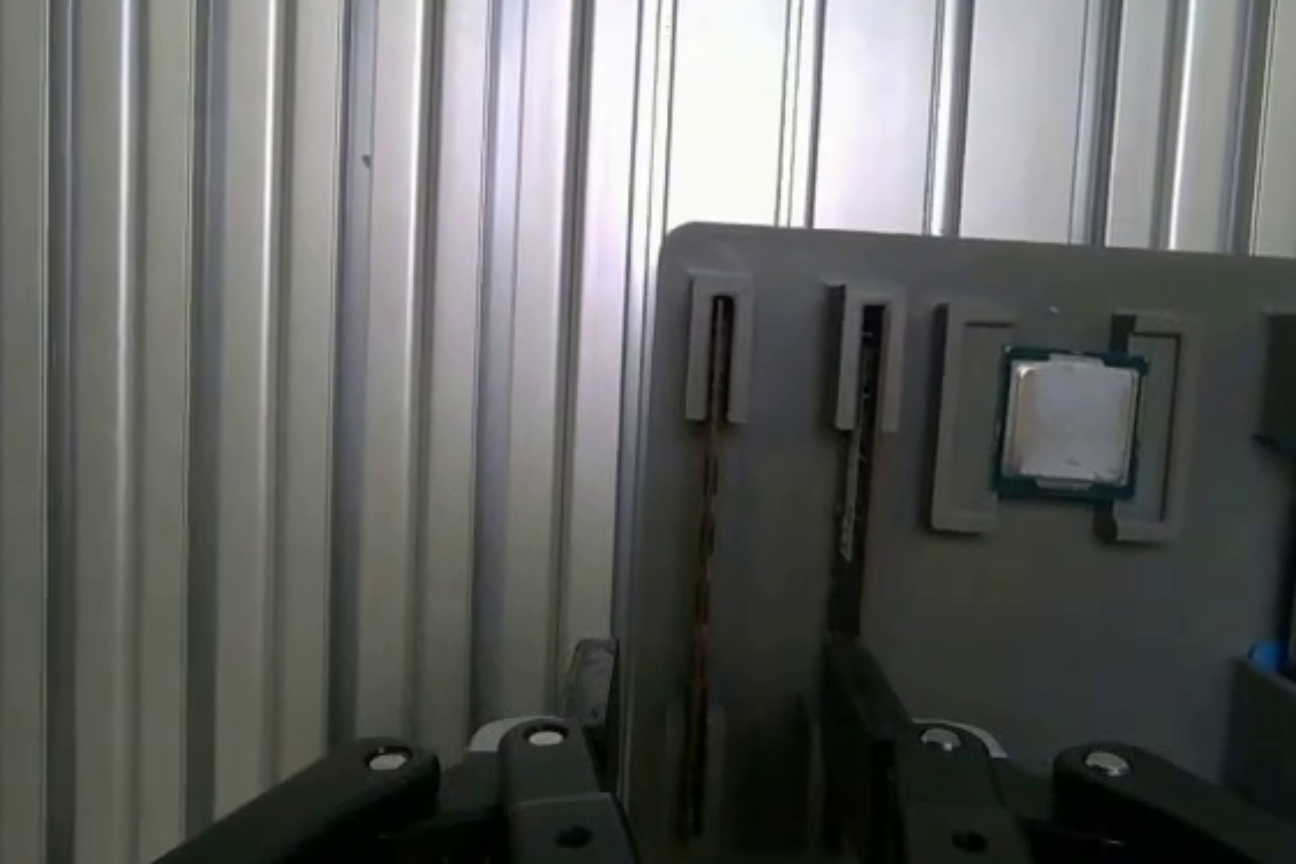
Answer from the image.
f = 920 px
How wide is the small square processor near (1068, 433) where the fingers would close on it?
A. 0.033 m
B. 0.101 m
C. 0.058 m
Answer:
A
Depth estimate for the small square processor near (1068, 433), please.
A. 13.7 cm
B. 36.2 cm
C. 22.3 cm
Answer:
C
